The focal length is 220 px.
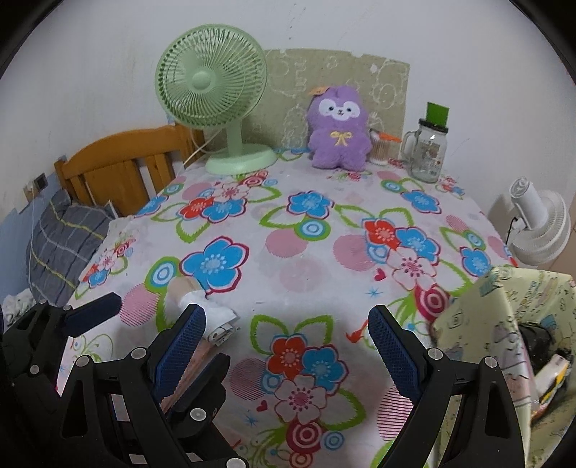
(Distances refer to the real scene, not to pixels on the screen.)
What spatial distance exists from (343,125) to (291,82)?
0.200 metres

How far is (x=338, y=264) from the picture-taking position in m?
0.251

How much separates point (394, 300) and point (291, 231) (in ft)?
0.518

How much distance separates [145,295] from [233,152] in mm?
378

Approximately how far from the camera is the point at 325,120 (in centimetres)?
41.4

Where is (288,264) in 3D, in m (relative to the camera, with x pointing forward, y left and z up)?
(0.254, -0.003, -0.020)

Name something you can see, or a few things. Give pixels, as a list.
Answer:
- white fan (540, 227)
- pale yellow fabric bin (504, 342)

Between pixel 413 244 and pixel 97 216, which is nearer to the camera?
pixel 413 244

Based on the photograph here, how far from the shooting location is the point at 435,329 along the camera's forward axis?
0.544ft

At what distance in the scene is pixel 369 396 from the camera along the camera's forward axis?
5.55 inches

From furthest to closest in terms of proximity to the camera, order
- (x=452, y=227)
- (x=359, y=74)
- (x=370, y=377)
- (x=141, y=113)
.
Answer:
(x=141, y=113), (x=359, y=74), (x=452, y=227), (x=370, y=377)

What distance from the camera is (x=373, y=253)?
10.32 inches

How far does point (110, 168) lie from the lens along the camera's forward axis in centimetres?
62.6

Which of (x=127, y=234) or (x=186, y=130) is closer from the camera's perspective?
(x=127, y=234)

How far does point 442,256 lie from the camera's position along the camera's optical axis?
25.2 centimetres

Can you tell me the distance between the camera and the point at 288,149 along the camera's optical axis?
1.848 ft

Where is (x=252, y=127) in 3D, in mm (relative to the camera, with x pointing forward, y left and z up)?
(546, 94, 329)

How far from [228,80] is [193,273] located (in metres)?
0.312
